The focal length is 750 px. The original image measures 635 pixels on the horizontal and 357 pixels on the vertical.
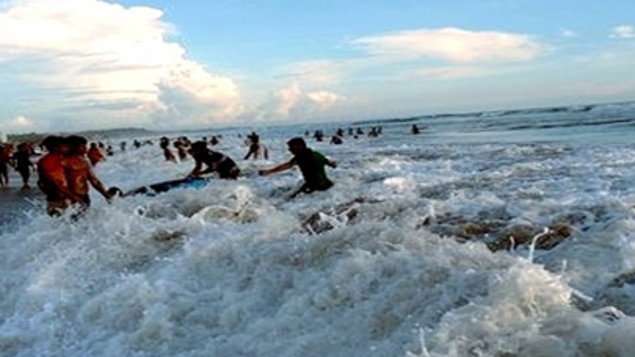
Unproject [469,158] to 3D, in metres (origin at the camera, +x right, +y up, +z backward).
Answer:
(4.49, 0.58, -21.96)

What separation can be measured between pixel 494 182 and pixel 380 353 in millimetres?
9171

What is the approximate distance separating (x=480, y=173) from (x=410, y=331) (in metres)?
11.4

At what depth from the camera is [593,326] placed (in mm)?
4648

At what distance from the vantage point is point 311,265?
750 centimetres

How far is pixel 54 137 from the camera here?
40.0 feet

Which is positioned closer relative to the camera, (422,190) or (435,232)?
(435,232)

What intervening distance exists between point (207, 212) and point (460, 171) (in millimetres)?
7424

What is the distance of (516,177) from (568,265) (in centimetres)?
821

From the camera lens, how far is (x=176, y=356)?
6084 millimetres

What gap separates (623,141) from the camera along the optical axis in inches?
1063

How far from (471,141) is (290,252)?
31101 mm

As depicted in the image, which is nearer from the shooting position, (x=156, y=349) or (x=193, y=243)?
(x=156, y=349)

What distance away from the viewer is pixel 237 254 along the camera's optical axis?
27.4 ft

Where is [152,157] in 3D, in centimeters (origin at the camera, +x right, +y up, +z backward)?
(-884, 116, -4229)

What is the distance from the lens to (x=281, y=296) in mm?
7023

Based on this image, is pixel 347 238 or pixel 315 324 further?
pixel 347 238

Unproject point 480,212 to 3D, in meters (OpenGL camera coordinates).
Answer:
(2.18, -0.45, -9.95)

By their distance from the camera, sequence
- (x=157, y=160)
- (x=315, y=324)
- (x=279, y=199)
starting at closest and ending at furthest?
1. (x=315, y=324)
2. (x=279, y=199)
3. (x=157, y=160)

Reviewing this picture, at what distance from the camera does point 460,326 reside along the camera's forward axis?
4975 mm

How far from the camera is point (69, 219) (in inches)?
477

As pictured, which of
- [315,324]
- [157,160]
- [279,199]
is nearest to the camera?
[315,324]

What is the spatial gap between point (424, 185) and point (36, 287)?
302 inches
